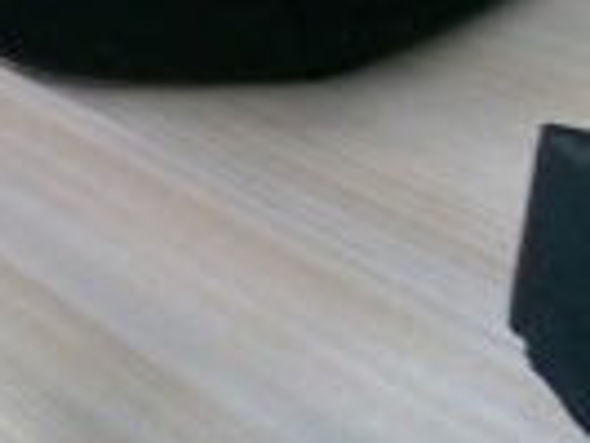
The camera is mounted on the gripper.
Q: Which is further into the scene, point 215,356 or point 33,108?
A: point 33,108
Q: Depth estimate for point 246,11, please.
A: 14.9 cm
Q: Estimate the distance that separates point 33,108 and point 246,11.
A: 5.3 cm
